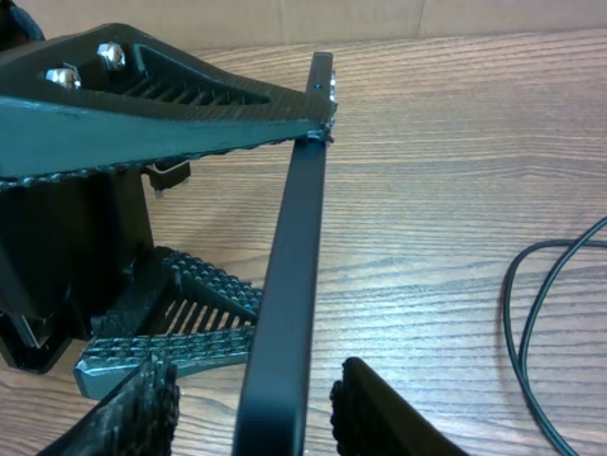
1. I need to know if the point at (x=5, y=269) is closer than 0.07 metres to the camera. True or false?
False.
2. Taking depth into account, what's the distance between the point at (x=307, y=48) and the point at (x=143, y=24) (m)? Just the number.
0.190
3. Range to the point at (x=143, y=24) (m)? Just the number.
0.449
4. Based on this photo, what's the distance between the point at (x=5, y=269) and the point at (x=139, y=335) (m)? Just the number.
0.053
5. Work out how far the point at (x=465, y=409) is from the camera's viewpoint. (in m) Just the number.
0.306
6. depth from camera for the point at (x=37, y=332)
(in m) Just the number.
0.129
